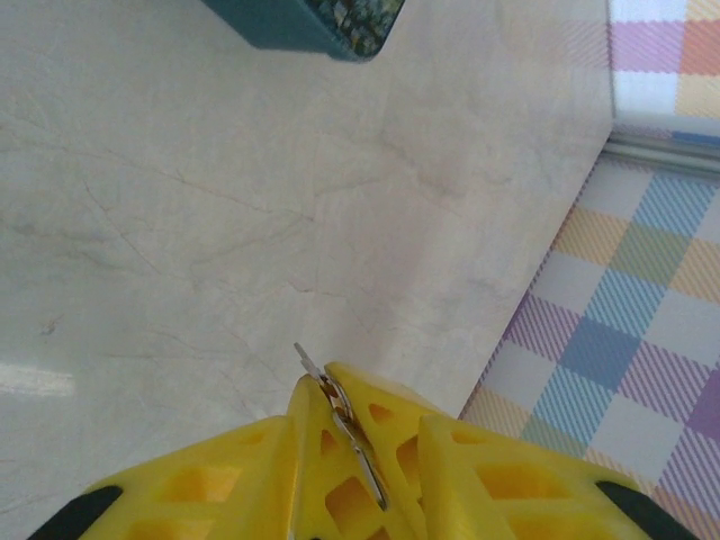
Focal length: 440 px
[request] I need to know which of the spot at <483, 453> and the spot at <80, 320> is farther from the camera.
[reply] the spot at <80, 320>
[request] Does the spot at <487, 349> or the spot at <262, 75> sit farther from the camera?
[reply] the spot at <487, 349>
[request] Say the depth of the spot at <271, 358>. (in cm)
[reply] roughly 32.2 centimeters
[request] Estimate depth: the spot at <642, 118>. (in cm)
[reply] roughly 68.3 centimeters
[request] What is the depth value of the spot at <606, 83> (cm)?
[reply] roughly 61.9 centimeters
